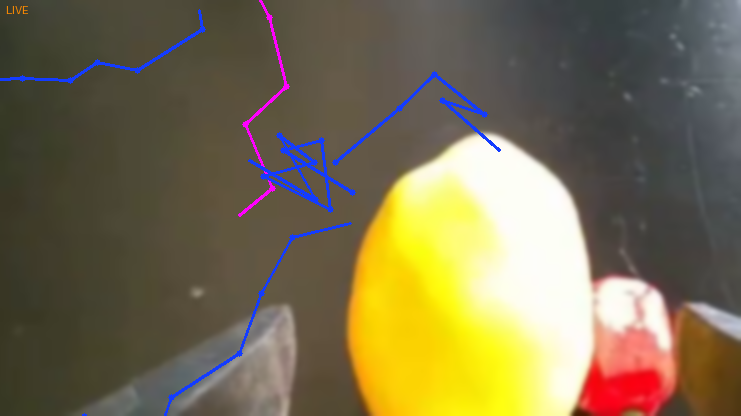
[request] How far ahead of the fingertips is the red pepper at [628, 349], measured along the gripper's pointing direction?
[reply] 3.3cm.
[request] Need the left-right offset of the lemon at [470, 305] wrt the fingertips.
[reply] 0.4cm left.
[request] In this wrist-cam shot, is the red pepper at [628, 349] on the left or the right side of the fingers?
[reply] Right.
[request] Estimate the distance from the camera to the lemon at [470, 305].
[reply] 12.3cm.
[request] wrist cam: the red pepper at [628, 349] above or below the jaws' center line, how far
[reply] 2.5cm down.
